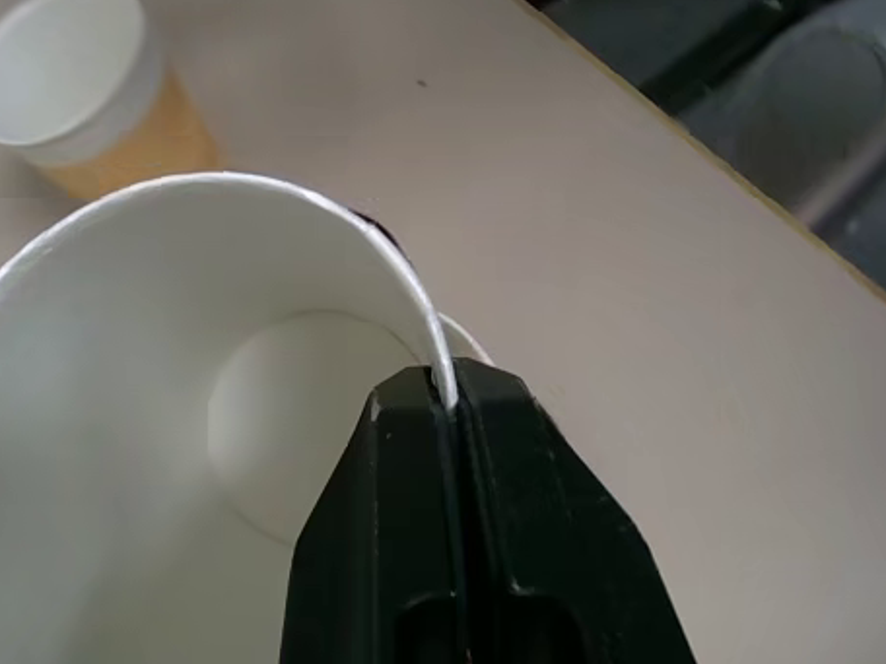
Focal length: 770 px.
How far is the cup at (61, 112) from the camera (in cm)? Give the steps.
Actual span ≈ 6.3 cm
Edges: (0, 145), (166, 59)
Span in pixels = √((166 - 0)² + (145 - 59)²) = 187 px
Depth = focal length · actual span / span in pixels = 770 · 6.3 / 187 = 25.9 cm
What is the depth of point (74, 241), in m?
0.111
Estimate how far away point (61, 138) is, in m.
0.252
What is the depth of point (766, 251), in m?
0.251
